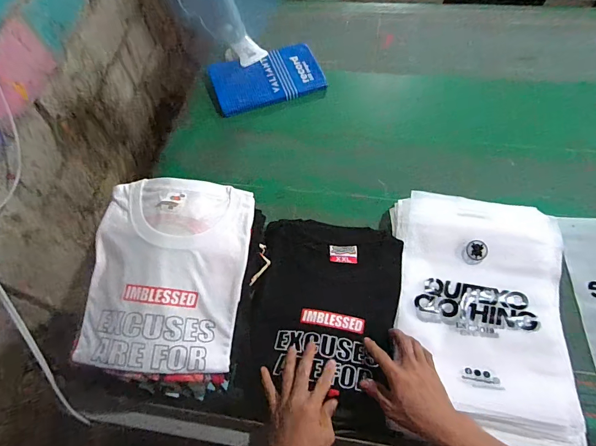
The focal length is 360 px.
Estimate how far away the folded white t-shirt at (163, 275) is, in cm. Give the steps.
Edge pixels: (181, 178), (149, 374)
Actual span ≈ 29.3 cm
Apparent span = √((181 − 149)² + (374 − 178)²) = 199 px
Distance from the camera = focal length × actual span / apparent span = 360 × 29.3 / 199 = 53.0 cm
